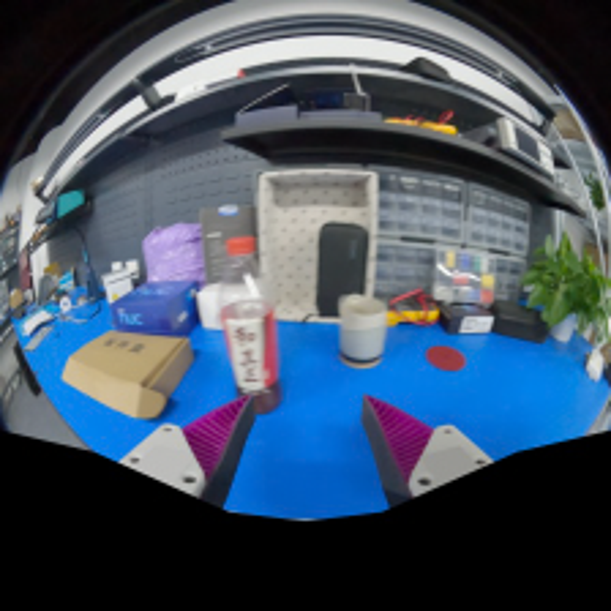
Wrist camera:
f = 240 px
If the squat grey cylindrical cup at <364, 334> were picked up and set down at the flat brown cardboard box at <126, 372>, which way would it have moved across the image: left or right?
left
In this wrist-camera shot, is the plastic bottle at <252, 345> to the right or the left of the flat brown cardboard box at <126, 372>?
right
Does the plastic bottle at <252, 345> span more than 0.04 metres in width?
yep
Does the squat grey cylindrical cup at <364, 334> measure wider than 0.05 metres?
yep
